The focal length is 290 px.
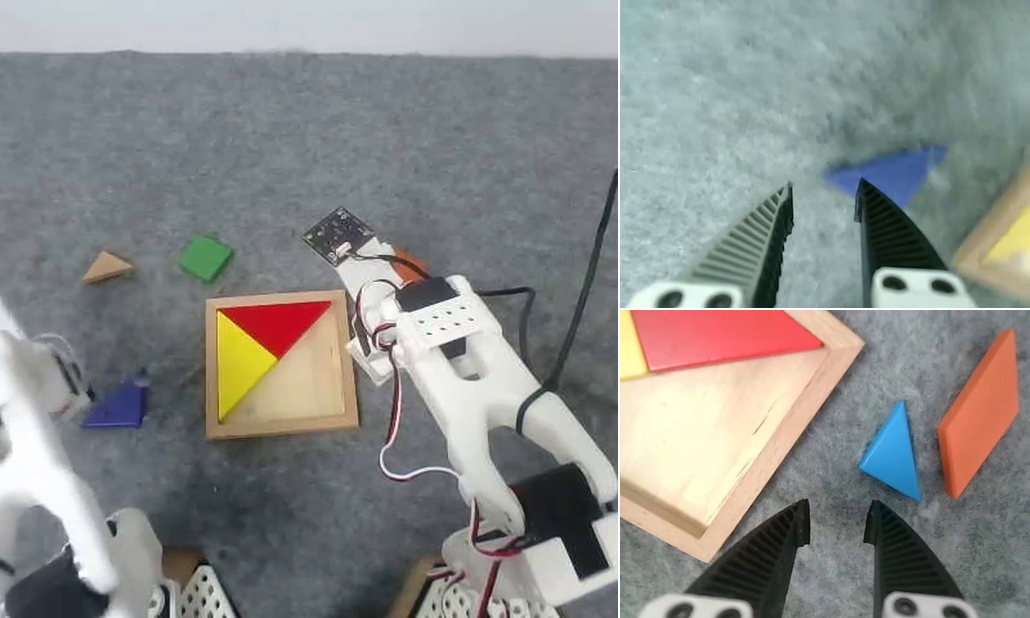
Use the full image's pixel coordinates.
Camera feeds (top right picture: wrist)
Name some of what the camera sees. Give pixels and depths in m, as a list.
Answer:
- dark blue triangle [896, 173]: 0.163 m

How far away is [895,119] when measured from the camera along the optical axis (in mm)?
155

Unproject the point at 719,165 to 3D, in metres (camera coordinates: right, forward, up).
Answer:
(-0.057, 0.158, -0.005)

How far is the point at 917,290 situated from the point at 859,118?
98 millimetres

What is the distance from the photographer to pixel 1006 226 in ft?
0.549

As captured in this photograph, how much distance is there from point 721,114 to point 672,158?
3.6 cm

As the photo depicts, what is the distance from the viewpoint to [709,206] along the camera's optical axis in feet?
0.541

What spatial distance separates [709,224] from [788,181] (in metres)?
0.053

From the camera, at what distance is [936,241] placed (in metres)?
0.176

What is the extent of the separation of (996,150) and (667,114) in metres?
0.178

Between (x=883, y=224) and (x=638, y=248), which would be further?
(x=638, y=248)

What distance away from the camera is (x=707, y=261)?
0.084 m

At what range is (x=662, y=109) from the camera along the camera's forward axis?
14.9 centimetres

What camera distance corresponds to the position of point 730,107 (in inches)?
5.92

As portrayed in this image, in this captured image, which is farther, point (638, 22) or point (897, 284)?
point (638, 22)

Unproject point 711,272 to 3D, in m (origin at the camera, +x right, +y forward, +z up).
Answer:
(-0.031, 0.080, -0.032)

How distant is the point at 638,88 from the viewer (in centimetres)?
14.6

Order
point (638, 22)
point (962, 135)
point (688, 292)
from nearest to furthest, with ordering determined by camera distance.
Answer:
point (688, 292) → point (638, 22) → point (962, 135)
